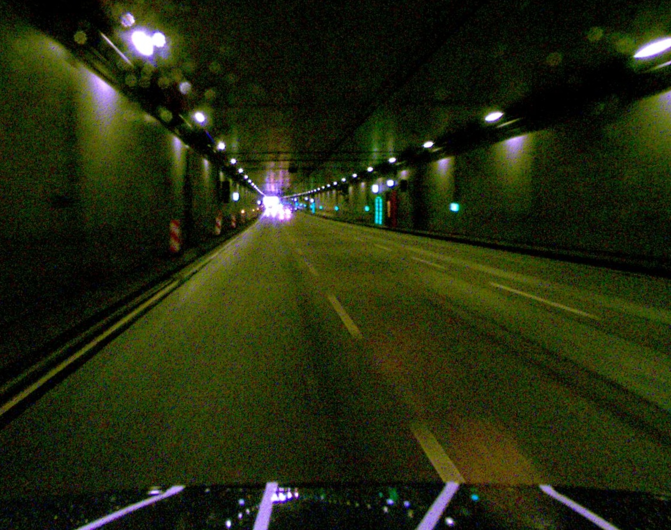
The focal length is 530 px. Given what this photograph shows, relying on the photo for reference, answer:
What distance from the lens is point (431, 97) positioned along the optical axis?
1565cm

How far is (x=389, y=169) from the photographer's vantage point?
41.9 m

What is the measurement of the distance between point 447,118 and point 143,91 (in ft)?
35.8

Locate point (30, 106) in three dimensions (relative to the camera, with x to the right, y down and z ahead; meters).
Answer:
(-4.39, -2.26, 7.02)

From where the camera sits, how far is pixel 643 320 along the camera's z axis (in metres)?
9.01

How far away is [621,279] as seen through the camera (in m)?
13.1

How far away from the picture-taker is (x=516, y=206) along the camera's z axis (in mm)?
20691

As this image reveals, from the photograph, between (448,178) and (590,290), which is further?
(448,178)

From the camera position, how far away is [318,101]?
16177 millimetres

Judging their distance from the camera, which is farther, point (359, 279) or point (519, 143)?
point (519, 143)

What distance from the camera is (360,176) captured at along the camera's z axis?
1994 inches

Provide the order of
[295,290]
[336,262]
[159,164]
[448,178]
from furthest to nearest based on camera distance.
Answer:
[448,178]
[336,262]
[159,164]
[295,290]

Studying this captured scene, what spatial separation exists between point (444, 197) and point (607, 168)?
13.8 meters

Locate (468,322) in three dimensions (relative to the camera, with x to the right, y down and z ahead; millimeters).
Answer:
(1917, 830, 8381)

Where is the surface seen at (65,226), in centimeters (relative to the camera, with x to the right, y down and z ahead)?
(-455, -64, 847)

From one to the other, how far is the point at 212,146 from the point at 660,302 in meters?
20.5

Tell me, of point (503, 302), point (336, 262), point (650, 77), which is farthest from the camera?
point (336, 262)

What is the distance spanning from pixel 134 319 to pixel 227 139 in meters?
18.7

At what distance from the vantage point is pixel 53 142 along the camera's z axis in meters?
7.87

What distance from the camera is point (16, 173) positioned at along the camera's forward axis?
6.68m

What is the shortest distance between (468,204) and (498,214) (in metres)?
3.40

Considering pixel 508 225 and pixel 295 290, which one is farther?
pixel 508 225

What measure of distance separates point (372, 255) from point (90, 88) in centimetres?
1363
